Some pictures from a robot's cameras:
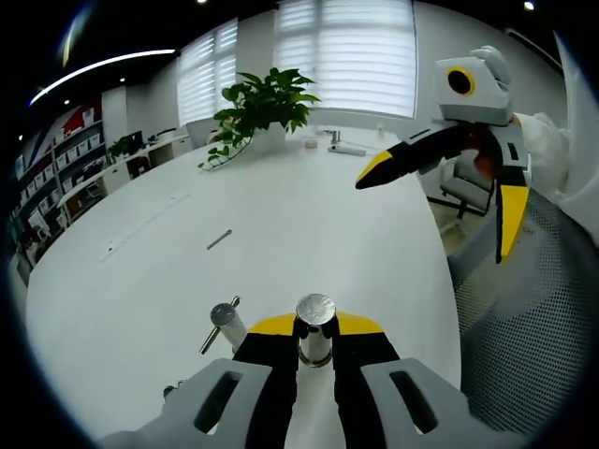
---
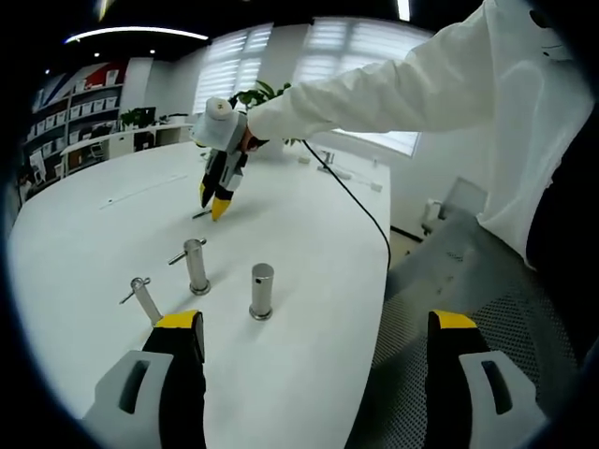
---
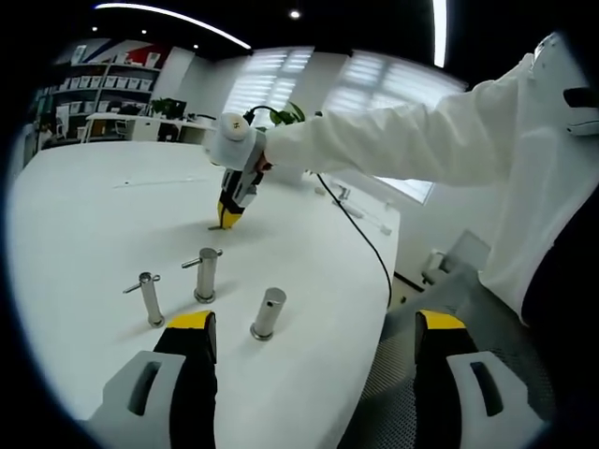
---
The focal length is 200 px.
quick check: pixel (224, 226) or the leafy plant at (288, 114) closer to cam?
pixel (224, 226)
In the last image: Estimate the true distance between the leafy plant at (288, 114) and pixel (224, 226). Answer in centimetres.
Somewhere around 64.2 centimeters.
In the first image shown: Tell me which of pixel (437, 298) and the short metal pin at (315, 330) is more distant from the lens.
Pixel (437, 298), by depth.
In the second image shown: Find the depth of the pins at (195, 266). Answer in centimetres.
About 17.8 centimeters from the camera.
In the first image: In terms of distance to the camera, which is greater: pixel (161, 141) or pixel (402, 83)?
Pixel (161, 141) is the more distant one.
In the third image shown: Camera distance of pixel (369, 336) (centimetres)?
I'd estimate 24.5 centimeters.
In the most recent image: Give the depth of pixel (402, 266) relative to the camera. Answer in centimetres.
Roughly 224.1 centimeters.
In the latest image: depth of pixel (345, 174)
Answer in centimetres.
Somewhere near 240.8 centimeters.
